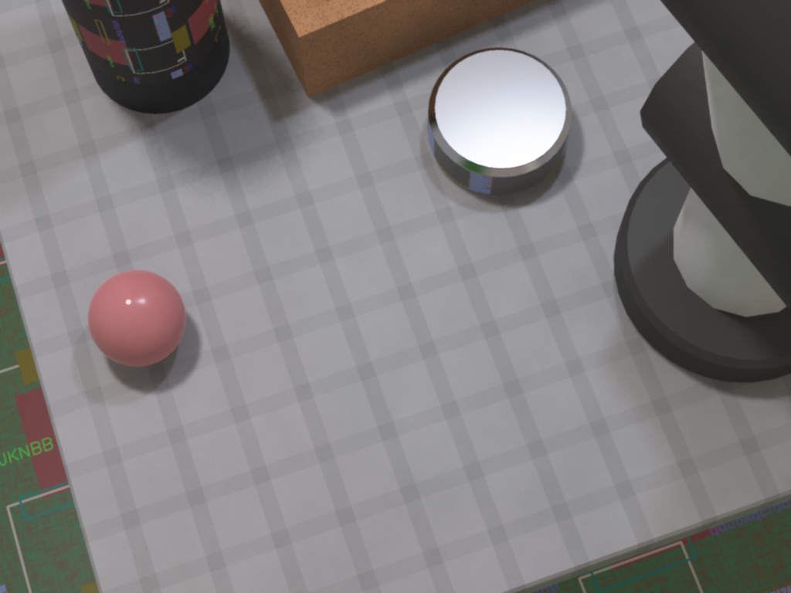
### From where this photo was taken, how far away is point <434, 505>? Give it in millimetres. No need to be exact.
851 mm

### how far between point <707, 125> and the ball near <137, 318>
Give it in millimetres. No need to be exact.
328 mm

### distance camera the ball near <137, 318>
Give it in millimetres. No need to be exact.
834 mm

### Measure how far point <453, 142> and the can near <499, 120> are from each other. Give it in millimetres. No need to be exact.
30 mm

### How long would a straight line from point <446, 445> to point <440, 80> be? Give it in millimetres. No need to be exact.
217 mm

